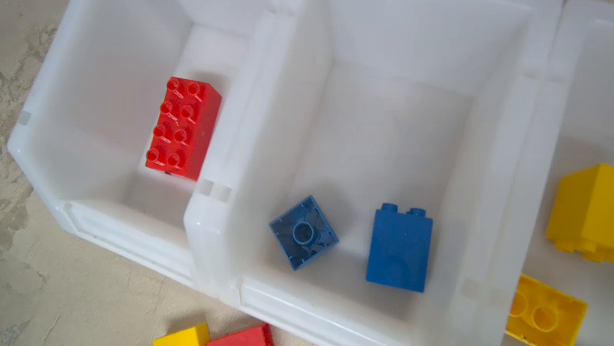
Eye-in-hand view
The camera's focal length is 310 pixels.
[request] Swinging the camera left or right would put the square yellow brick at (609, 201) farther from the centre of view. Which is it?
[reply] Left
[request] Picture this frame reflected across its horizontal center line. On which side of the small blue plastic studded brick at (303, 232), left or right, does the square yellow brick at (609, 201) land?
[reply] Right
